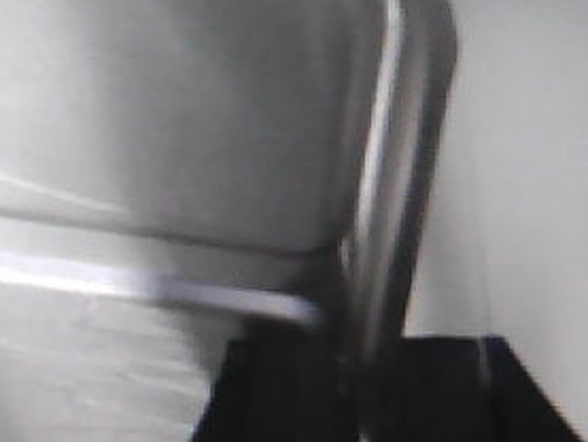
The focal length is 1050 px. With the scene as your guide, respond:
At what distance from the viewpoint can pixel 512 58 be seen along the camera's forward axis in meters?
0.932

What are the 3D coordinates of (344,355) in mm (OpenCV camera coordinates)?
(6, 15, 121)

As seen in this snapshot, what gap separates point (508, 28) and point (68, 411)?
2.724 feet

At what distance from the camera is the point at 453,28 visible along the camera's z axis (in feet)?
0.385

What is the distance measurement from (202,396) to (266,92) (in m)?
0.045

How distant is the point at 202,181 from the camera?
131 millimetres

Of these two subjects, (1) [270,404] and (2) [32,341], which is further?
(2) [32,341]

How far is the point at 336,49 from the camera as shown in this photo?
0.400 feet

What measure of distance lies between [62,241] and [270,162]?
0.030 m

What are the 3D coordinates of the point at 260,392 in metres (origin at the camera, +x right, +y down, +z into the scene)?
(-0.003, 0.017, 0.108)

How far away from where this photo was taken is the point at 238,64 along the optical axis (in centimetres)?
12.4

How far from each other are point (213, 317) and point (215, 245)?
0.010m

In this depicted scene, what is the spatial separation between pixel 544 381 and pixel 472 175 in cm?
20.8

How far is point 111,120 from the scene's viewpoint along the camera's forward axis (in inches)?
5.13

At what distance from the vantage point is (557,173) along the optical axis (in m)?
0.919

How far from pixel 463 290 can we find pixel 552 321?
143 millimetres

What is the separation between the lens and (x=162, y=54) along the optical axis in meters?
0.126

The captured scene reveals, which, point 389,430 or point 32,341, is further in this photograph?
point 32,341

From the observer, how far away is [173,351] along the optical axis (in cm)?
14.3

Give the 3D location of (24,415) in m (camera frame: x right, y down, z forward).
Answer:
(-0.039, 0.028, 0.157)
